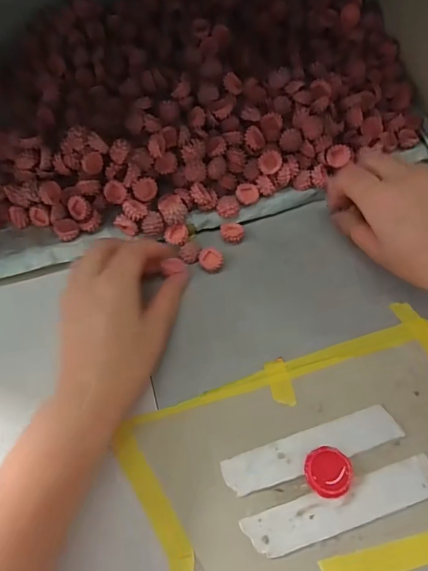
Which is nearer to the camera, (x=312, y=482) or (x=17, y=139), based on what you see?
(x=312, y=482)

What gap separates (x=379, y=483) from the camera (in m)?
0.26

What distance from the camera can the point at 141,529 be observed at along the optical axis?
25.3 centimetres

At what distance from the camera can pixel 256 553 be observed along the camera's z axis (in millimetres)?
242

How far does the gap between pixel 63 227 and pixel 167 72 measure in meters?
0.18

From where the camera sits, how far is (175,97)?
381mm

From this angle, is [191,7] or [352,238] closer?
[352,238]

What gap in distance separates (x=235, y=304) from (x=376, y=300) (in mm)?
111

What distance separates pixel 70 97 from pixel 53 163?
0.10 meters

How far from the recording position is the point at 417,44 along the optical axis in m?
0.39

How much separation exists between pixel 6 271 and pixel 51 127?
14.6 cm

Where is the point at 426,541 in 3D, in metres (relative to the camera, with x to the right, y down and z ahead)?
(0.123, 0.148, 0.243)

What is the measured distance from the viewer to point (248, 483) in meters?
0.26

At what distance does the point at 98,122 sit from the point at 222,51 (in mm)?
153

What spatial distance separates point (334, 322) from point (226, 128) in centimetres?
19.6

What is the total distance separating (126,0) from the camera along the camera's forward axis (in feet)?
1.51

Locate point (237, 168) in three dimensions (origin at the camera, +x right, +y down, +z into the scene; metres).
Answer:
(0.021, -0.101, 0.365)

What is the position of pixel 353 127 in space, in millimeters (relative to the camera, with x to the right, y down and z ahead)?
(126, -143, 381)

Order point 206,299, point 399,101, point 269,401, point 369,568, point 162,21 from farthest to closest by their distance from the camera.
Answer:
1. point 162,21
2. point 399,101
3. point 206,299
4. point 269,401
5. point 369,568

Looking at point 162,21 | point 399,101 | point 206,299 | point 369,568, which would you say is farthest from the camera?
point 162,21

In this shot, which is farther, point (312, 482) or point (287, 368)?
point (287, 368)

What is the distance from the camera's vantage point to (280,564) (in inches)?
9.38

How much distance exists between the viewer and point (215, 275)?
0.35 metres
